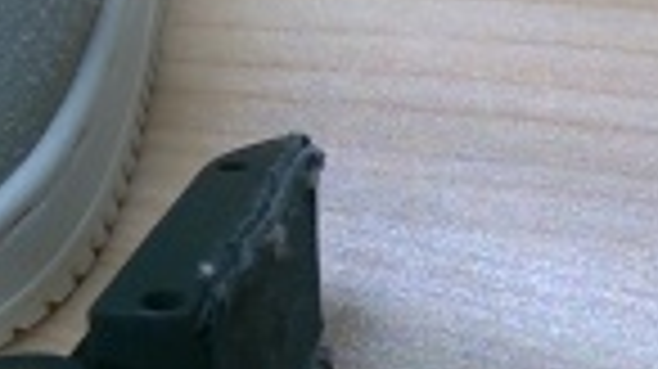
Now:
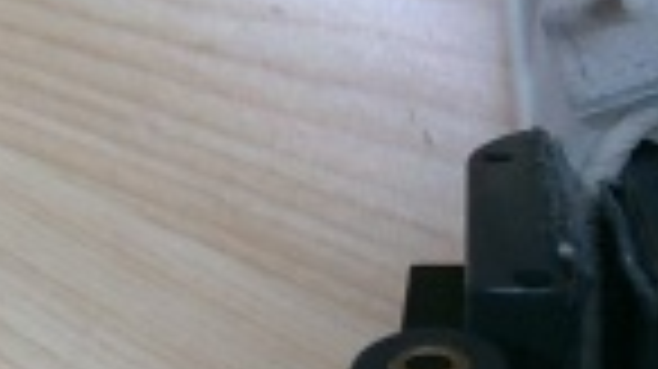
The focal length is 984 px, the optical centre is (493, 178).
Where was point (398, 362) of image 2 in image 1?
on the gripper
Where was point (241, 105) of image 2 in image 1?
out of view
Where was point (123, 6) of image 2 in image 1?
out of view
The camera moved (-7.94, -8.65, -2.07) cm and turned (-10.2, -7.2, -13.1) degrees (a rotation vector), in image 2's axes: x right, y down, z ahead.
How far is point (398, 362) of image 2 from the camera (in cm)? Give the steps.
Match in image 1: it moves with the camera, so can't triangulate
Depth by eye ≈ 7.4 cm
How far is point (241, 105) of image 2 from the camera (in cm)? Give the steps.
Match in image 1: out of view, so can't triangulate
Depth by eye ≈ 16.5 cm
